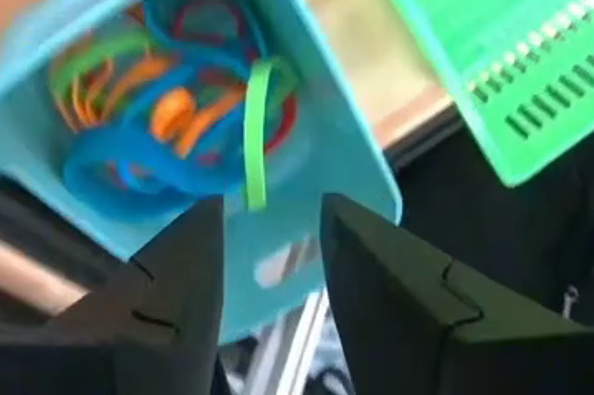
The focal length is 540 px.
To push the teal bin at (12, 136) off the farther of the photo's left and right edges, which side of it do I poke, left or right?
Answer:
Left.
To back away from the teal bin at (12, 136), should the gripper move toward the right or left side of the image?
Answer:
Right.
